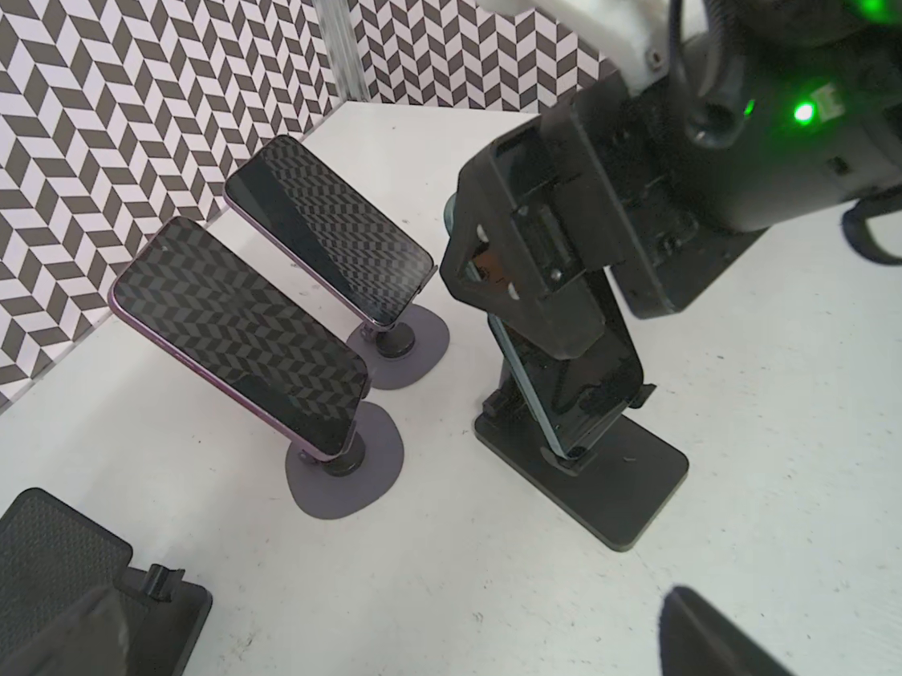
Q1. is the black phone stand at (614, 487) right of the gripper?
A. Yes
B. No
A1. A

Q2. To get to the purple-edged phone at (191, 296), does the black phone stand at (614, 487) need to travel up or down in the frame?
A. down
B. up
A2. B

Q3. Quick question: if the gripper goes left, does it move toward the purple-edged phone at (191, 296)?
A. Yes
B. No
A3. A

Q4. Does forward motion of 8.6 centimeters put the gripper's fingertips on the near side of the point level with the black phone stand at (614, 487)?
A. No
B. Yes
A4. B

